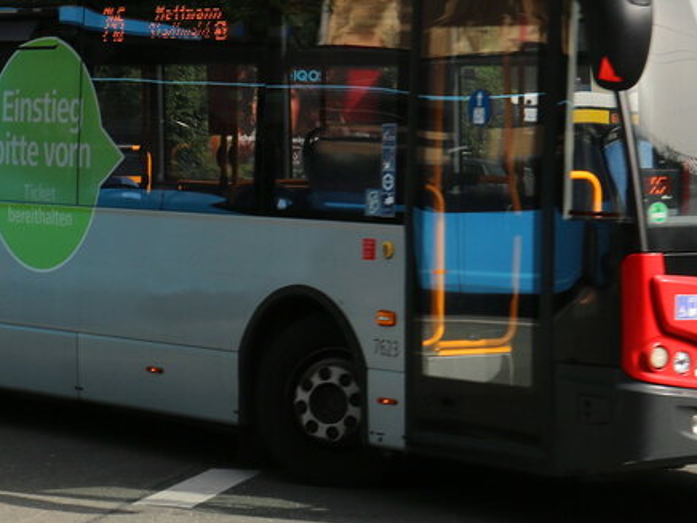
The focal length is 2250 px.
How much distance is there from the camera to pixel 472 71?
985 centimetres

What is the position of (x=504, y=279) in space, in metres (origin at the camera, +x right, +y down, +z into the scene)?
(0.67, 0.08, 9.74)

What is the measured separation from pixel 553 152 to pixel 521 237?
41 cm

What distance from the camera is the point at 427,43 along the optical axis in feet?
33.1

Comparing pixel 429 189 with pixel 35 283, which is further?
pixel 35 283

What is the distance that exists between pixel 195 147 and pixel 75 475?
1800mm

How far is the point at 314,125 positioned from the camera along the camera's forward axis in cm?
1081

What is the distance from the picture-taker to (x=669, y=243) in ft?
30.1

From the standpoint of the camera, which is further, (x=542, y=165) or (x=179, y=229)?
(x=179, y=229)

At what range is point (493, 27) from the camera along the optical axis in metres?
9.76

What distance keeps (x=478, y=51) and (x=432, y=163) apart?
573 millimetres

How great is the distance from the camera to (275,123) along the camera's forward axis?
1106 cm

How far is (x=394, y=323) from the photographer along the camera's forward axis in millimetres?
10321

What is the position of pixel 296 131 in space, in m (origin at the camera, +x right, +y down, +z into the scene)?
(-0.25, -0.63, 10.92)

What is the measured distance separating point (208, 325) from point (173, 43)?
58.7 inches

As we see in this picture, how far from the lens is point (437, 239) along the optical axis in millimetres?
10055

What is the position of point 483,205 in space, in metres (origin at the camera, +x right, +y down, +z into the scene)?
(0.59, -0.24, 9.81)

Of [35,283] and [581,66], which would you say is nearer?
[581,66]

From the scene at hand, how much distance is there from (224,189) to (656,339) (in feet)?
9.89

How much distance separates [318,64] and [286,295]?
115 centimetres

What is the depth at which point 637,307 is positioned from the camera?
9.17 meters
